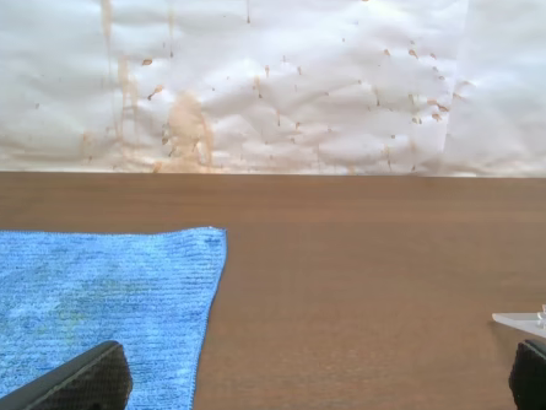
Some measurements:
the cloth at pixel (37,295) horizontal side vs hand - Left
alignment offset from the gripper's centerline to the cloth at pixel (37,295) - Left: 9.9in and down: 5.5in
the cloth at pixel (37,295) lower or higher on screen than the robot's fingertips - Higher
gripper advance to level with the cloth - 7.6in
